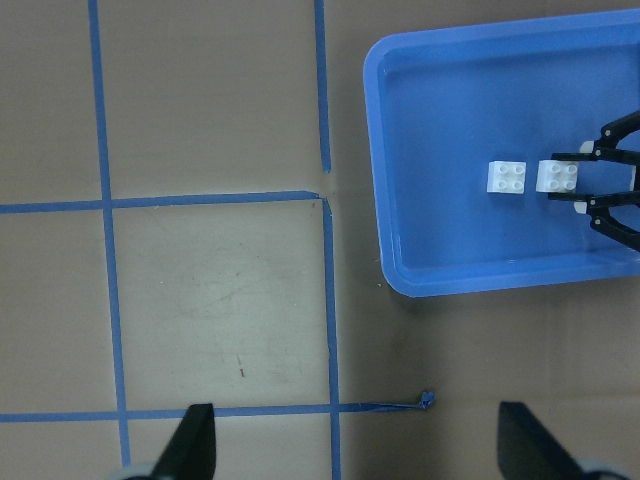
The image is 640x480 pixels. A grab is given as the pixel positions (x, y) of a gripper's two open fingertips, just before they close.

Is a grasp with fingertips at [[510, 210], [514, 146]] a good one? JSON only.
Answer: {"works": true}

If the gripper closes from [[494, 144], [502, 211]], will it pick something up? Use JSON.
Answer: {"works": true}

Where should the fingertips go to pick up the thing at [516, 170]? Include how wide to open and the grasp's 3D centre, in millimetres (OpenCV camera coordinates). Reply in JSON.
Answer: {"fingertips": [[475, 178], [528, 179]], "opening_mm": 56, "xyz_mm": [190, -65, 495]}

